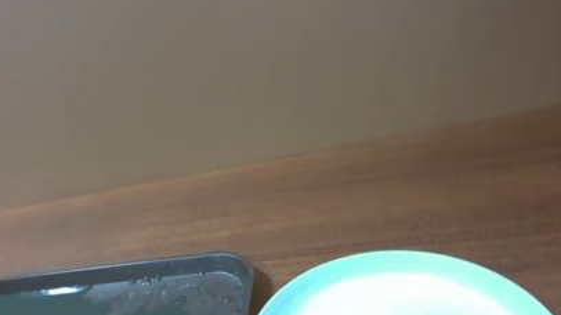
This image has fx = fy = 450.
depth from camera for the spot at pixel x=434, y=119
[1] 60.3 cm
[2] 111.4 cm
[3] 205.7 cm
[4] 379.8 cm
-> [1]
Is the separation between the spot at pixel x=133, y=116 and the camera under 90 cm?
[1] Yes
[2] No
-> [1]
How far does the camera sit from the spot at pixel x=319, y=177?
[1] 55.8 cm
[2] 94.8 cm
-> [1]
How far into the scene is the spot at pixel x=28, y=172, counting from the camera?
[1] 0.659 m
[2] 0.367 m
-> [1]
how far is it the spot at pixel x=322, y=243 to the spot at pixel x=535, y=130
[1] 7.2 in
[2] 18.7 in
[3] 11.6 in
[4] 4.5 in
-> [3]
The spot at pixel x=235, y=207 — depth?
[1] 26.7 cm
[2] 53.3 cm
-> [2]
